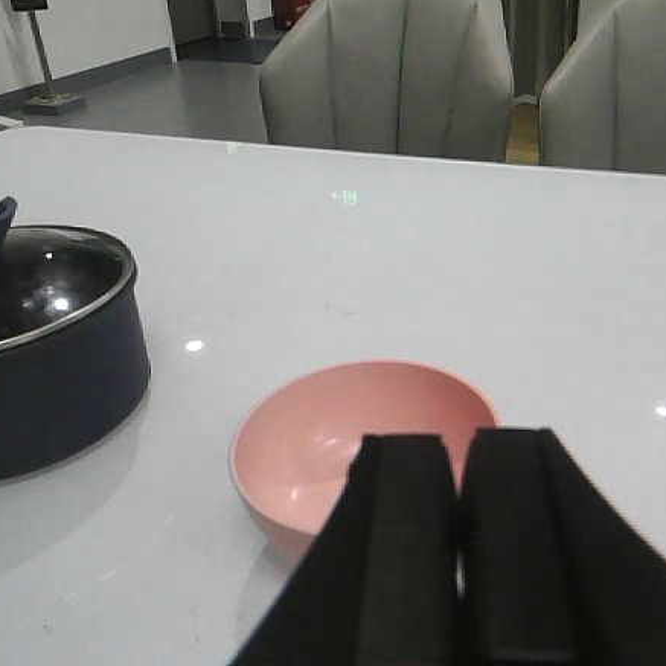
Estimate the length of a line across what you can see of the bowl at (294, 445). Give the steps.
Physical size ≈ 13.1 cm
Opposite edges: (237, 485), (478, 390)
Apparent size = √((478 − 237)² + (485 − 390)²) = 259 px
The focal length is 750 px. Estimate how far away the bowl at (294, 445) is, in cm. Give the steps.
Depth = focal length × physical size / apparent size = 750 × 13.1 / 259 = 37.9 cm
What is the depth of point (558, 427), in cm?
46.5
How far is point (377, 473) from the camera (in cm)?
10.1
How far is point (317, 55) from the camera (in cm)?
134.4
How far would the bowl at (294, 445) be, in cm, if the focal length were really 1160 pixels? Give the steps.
Depth = focal length × physical size / apparent size = 1160 × 13.1 / 259 = 58.7 cm
